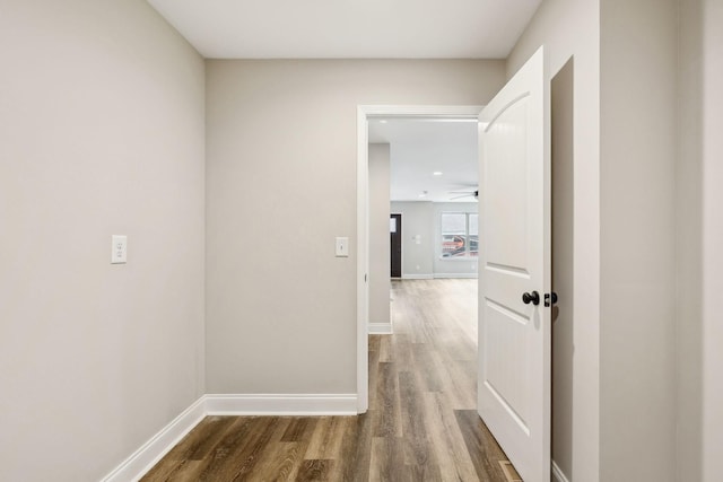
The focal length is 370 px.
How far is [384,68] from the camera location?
8.48 feet

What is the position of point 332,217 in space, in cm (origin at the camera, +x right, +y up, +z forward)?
(-20, 16, 259)

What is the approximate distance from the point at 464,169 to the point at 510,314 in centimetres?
511

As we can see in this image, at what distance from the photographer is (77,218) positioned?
1541 mm

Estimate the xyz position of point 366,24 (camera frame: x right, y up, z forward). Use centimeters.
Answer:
(3, 125, 216)

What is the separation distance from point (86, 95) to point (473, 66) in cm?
225

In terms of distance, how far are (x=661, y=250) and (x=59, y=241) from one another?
7.65ft

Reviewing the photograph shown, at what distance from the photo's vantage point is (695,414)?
136 cm

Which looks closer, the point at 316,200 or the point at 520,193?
the point at 520,193

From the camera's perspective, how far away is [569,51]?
167 centimetres

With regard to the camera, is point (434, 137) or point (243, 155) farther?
point (434, 137)

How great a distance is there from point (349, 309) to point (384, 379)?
3.44 feet

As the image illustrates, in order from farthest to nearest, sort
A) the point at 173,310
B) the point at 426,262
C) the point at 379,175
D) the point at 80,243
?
the point at 426,262 → the point at 379,175 → the point at 173,310 → the point at 80,243

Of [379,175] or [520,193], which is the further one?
[379,175]

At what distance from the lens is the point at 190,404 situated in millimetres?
2447

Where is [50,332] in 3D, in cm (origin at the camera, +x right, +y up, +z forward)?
(-118, -35, 142)

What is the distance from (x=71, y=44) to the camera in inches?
59.4

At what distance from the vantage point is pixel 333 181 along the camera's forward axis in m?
2.59

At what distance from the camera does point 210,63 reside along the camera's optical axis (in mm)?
2609

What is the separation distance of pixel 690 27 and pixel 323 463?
2525 mm

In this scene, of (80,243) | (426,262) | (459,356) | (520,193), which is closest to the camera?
(80,243)

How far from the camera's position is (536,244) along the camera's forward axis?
169 centimetres

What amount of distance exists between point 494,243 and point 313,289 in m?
1.23
